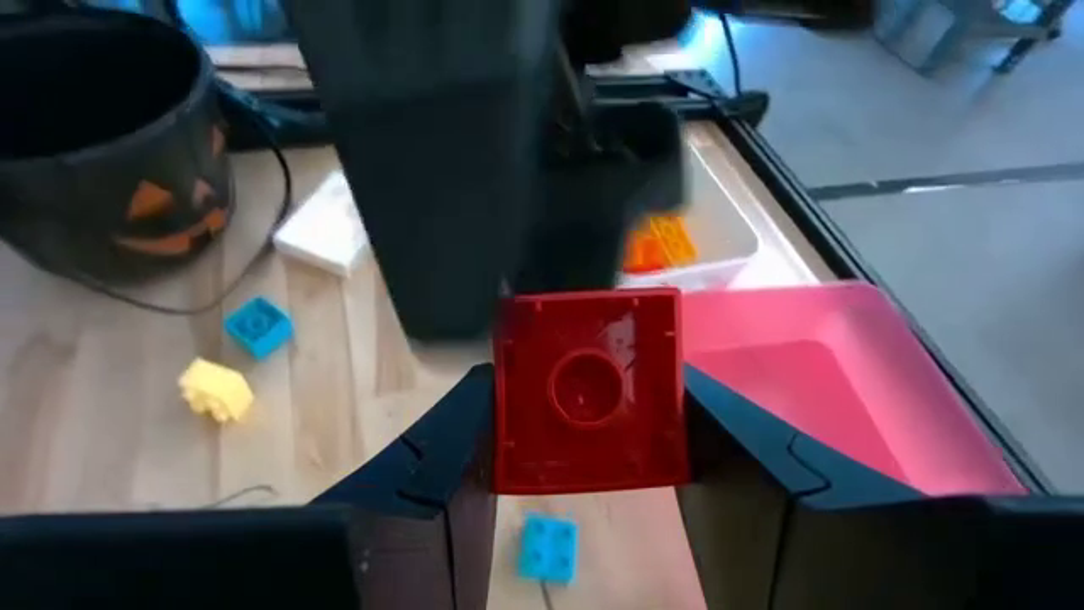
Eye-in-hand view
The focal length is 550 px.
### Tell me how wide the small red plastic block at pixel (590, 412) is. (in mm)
Approximately 31 mm

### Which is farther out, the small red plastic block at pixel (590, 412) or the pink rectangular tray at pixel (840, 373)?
The pink rectangular tray

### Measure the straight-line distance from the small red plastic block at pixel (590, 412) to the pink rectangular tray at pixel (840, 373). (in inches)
Approximately 17.5 in

